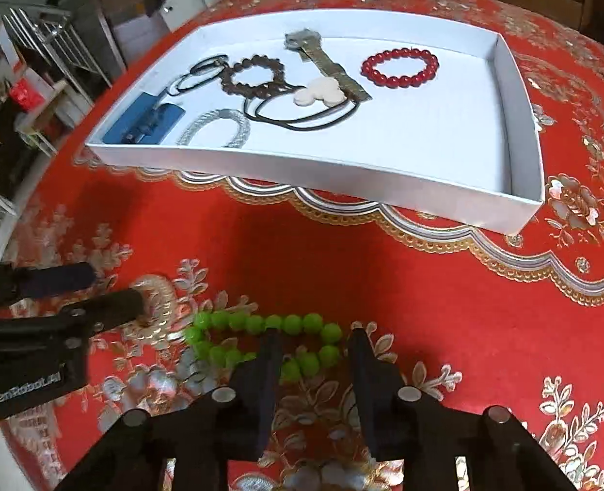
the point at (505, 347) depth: 11 cm.
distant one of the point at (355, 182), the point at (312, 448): The point at (355, 182).
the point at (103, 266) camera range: 18 cm.
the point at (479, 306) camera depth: 12 cm.
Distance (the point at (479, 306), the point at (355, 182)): 9 cm.
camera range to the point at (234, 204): 18 cm.
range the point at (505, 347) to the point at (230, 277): 14 cm.
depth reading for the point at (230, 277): 16 cm.
